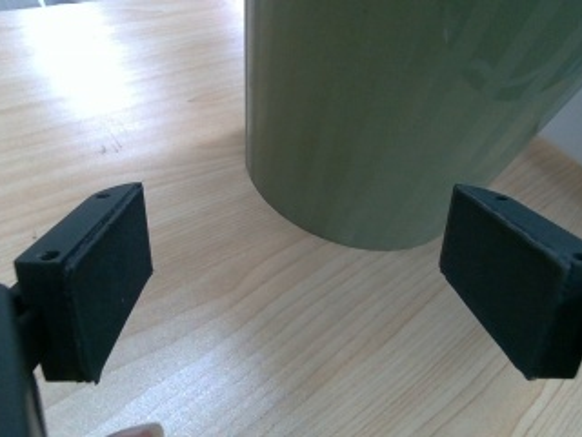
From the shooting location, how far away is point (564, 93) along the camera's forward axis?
0.174m

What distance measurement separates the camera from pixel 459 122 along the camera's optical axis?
170mm

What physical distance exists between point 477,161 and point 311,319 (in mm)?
114

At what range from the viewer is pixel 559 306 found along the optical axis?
0.243ft

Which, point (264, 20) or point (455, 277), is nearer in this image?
point (455, 277)

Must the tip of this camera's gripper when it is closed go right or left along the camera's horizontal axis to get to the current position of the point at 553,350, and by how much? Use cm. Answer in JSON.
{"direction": "right", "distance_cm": 5.0}

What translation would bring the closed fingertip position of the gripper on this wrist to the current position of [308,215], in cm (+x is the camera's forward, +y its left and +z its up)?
(13.0, -1.0, -0.3)

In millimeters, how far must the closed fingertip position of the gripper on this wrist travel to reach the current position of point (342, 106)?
84

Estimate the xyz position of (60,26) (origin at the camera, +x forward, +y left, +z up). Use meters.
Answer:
(0.367, 0.221, 0.184)

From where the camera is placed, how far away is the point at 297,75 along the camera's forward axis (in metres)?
0.178

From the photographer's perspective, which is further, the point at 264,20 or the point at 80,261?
the point at 264,20

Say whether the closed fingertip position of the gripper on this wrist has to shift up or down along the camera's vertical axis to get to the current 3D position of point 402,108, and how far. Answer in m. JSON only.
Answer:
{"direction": "up", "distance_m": 0.041}

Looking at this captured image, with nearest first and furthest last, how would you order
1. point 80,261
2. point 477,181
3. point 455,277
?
point 80,261
point 455,277
point 477,181

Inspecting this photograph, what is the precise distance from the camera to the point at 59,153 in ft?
0.843

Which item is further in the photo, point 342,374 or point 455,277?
point 342,374

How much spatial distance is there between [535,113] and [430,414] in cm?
14.5

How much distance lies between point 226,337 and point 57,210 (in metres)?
0.128

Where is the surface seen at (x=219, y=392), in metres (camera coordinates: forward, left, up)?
(0.178, 0.033, -0.079)

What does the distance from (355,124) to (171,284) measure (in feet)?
0.409

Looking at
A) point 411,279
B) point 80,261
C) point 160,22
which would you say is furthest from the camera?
point 160,22

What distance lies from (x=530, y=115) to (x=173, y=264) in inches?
7.43

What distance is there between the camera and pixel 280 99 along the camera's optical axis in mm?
195

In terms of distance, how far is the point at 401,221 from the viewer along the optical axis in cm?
22.5

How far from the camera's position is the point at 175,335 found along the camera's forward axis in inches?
7.53

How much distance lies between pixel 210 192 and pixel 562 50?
0.193 m

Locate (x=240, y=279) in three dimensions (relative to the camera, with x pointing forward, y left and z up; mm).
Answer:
(218, 28, -34)

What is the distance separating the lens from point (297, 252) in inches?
9.32
